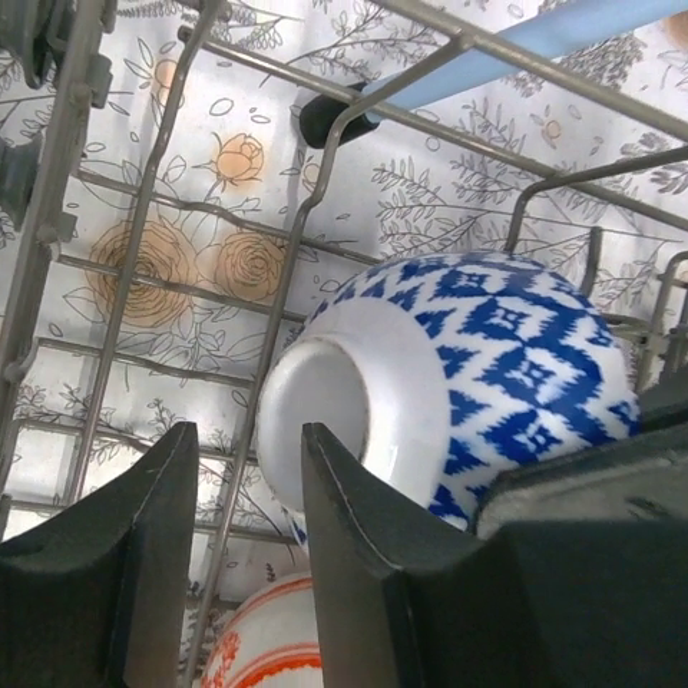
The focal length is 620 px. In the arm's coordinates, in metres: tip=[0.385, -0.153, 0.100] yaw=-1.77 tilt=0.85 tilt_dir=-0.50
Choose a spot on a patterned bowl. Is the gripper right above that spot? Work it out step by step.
Patterned bowl: pixel (453, 364)
Where the gripper would land: (181, 386)
Gap right in the picture: about 0.046 m
Gap up in the picture: about 0.015 m
Picture right, in the arm's axes = (cos(yaw), sin(yaw)) = (cos(-1.77), sin(-1.77)) = (-0.198, -0.980)
Picture up, in the arm's axes = (-sin(yaw), cos(yaw)) = (0.980, -0.198)
Move = gap right * picture right + gap up * picture up = 0.046 * (-0.198, -0.980) + 0.015 * (0.980, -0.198) = (0.006, -0.048) m
New position = tip + move = (0.385, -0.153) + (0.006, -0.048) = (0.391, -0.201) m
Length of the move = sqrt(0.006^2 + (-0.048)^2) = 0.048 m
Lined up (within 0.02 m)? 0.048 >= 0.02, so no
